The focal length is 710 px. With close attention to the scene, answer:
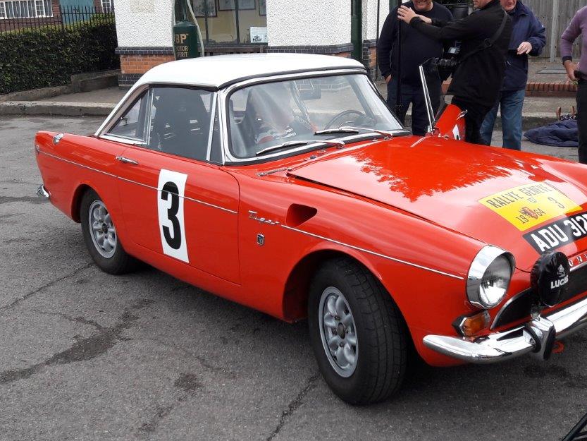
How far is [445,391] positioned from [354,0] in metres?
12.4

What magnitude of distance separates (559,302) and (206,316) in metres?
2.19

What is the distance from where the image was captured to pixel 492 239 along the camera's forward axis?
9.77 feet

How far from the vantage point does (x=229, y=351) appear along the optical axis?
12.9 feet

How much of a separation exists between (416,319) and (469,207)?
60 centimetres

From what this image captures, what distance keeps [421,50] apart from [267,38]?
317 inches

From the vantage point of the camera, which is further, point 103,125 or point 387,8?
point 387,8

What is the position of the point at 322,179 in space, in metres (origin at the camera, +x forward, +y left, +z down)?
(3.55, -0.14, -0.20)

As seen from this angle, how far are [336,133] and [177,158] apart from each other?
3.15 feet

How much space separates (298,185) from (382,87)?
11108mm

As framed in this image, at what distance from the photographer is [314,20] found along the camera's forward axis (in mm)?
13349

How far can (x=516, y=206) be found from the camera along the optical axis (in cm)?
324

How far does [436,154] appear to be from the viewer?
3.95 metres

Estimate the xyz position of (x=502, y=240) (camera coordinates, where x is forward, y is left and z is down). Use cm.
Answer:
(299, -88, 9)

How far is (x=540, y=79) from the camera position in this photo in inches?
516

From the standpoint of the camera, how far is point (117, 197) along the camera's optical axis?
4.68 metres

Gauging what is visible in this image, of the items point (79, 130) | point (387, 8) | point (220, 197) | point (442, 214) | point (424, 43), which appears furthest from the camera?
point (387, 8)

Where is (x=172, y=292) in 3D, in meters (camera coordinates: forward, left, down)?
(4.83, 0.82, 0.49)

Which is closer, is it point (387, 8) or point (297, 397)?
point (297, 397)

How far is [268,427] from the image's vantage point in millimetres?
3194

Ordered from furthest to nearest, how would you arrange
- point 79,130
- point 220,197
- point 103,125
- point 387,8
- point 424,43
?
point 387,8
point 79,130
point 424,43
point 103,125
point 220,197

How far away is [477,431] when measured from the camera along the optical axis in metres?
3.09

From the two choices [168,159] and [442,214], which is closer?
[442,214]
